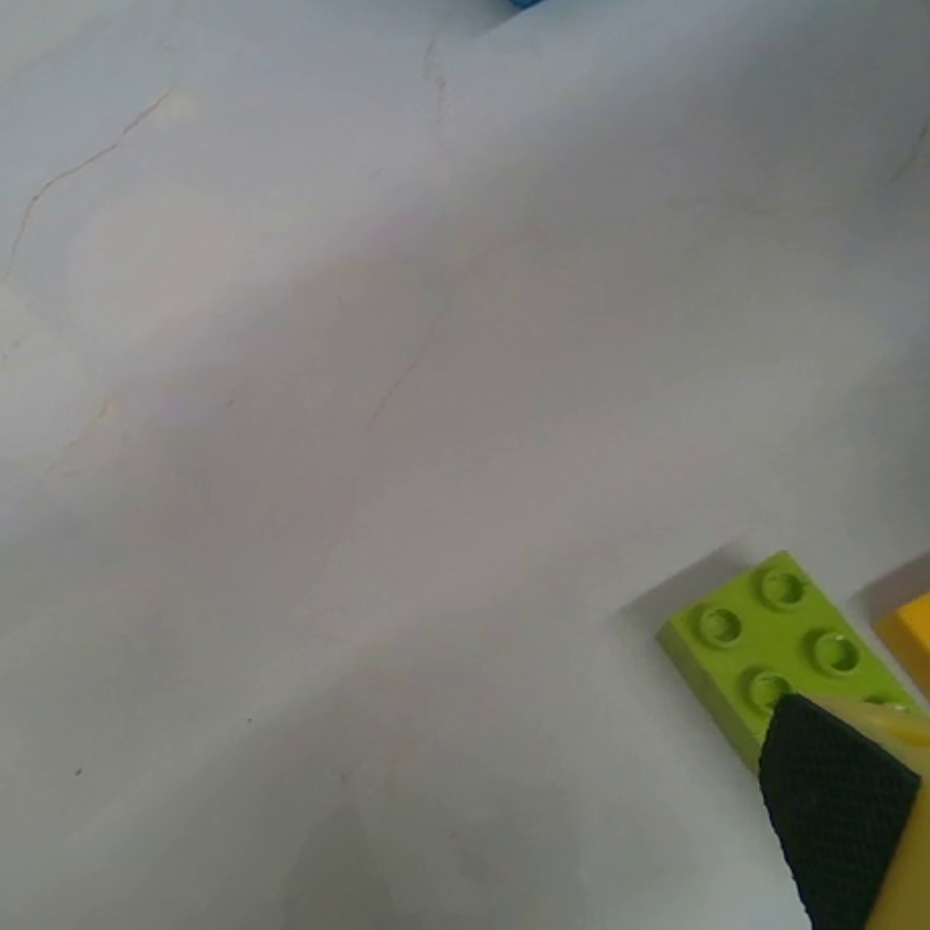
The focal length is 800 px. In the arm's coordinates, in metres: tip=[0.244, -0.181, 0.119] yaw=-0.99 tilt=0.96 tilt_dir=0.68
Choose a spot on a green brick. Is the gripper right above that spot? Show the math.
Green brick: at (766, 636)
Where the gripper would land: (442, 806)
Offset right in the picture ≈ 0.072 m
Offset up in the picture ≈ 0.029 m
Picture right, in the arm's axes = (cos(yaw), sin(yaw)) = (cos(-0.99), sin(-0.99)) = (0.549, -0.836)
Picture up, in the arm's axes = (-sin(yaw), cos(yaw)) = (0.836, 0.549)
Move = offset right × picture right + offset up × picture up = 0.072 × (0.549, -0.836) + 0.029 × (0.836, 0.549) = (0.064, -0.044) m
Target = tip + move = (0.244, -0.181) + (0.064, -0.044) = (0.308, -0.225) m
Length of the move = √(0.064² + (-0.044)²) = 0.078 m
Lined up (within 0.02 m)? 0.078 ≥ 0.02, so no
